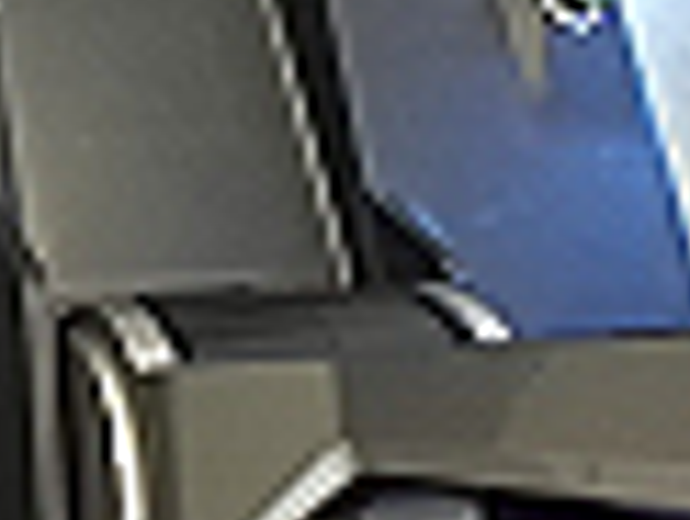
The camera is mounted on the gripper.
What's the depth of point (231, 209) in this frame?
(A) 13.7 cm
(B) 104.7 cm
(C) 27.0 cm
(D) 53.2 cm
(D)
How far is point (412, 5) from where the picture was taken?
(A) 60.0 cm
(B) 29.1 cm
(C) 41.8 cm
(A)
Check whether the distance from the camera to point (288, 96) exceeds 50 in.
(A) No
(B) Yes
(A)
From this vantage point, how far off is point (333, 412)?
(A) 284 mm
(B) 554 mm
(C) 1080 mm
(A)
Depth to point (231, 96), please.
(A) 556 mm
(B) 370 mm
(A)
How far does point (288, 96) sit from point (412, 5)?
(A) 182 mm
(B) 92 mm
(B)
